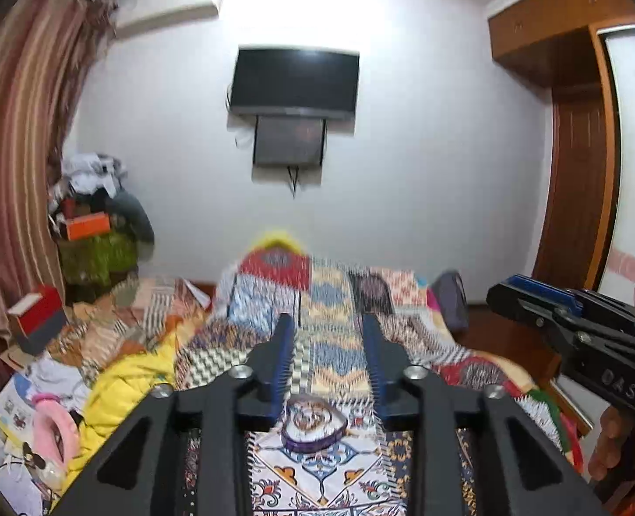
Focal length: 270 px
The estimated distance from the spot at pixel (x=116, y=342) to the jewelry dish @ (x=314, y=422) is 0.70 m.
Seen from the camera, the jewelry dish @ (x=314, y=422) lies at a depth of 0.36 m.
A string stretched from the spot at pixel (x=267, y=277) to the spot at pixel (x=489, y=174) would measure 1.72 m.
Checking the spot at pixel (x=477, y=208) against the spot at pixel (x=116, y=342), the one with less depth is the spot at pixel (x=116, y=342).
